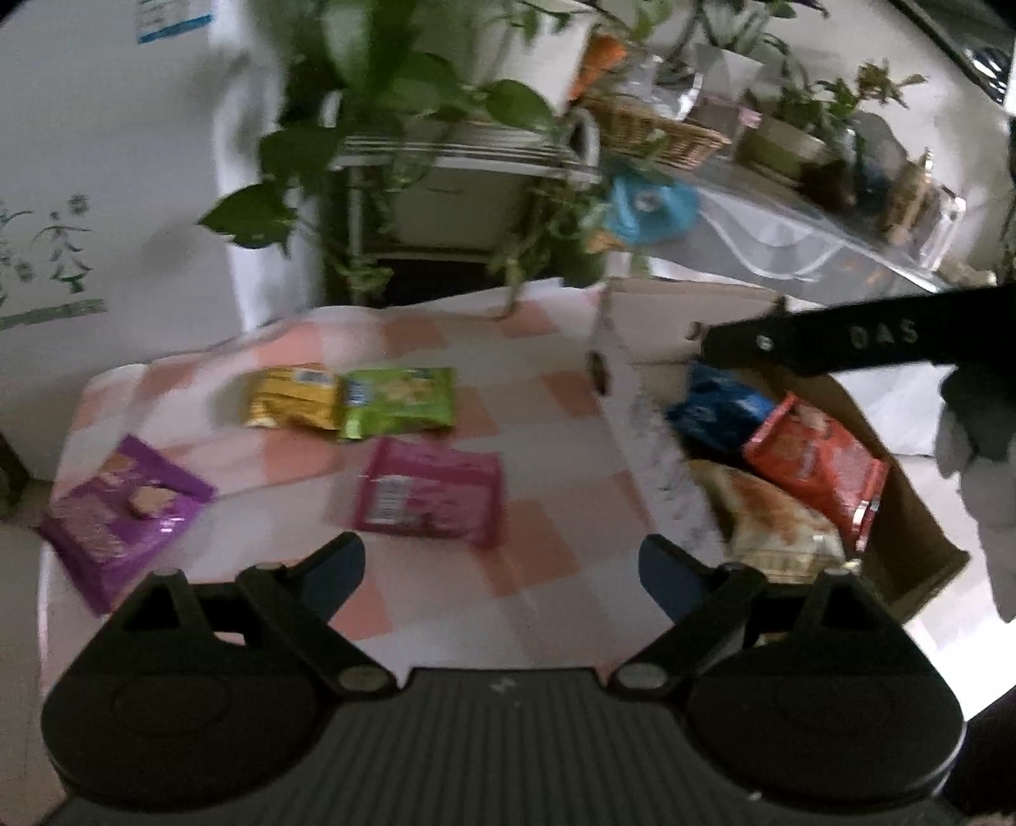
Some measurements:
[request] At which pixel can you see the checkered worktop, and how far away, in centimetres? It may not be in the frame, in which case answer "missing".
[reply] 559,572, 26.0 cm
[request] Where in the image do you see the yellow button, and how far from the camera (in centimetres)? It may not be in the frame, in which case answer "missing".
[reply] missing
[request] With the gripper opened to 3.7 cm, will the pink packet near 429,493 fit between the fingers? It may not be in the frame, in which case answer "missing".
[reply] No
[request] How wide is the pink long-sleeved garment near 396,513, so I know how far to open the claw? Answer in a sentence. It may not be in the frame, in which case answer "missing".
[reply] missing
